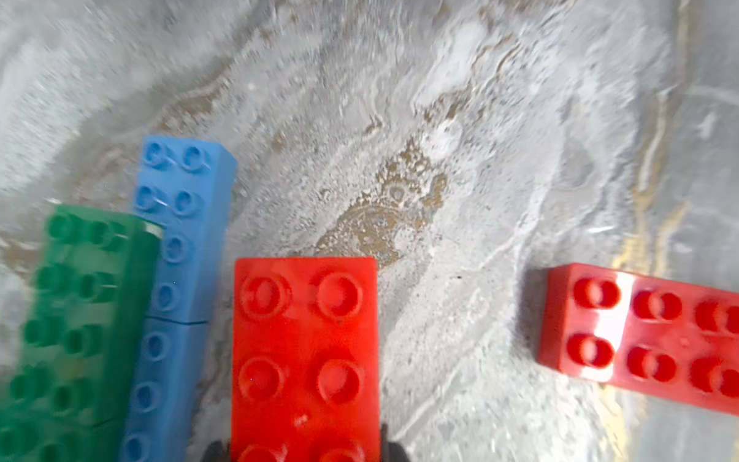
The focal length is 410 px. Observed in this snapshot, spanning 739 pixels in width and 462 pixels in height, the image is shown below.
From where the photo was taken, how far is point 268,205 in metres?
0.159

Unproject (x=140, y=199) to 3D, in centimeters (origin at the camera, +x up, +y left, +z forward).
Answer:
(1.1, 8.5, 14.1)

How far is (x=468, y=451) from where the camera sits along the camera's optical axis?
14.3cm

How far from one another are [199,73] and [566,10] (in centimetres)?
14.6

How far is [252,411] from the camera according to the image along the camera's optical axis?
0.080m

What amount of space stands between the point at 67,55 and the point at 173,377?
0.494ft

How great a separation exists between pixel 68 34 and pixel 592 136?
227 millimetres

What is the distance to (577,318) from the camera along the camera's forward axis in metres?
0.131

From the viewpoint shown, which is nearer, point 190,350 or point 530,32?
point 190,350

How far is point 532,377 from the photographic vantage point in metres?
0.146

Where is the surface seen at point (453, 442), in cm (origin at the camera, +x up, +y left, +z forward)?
(-6.7, -2.7, 14.3)

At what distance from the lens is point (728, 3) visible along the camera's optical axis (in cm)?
16.3

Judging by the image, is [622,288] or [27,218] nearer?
[622,288]

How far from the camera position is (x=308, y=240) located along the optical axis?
0.512ft

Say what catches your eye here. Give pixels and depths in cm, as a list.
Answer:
- red brick (305,373): 8.2 cm

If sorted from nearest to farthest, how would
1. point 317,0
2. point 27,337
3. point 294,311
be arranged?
1. point 294,311
2. point 27,337
3. point 317,0

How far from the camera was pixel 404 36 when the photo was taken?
167 millimetres

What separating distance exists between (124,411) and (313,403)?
88 millimetres
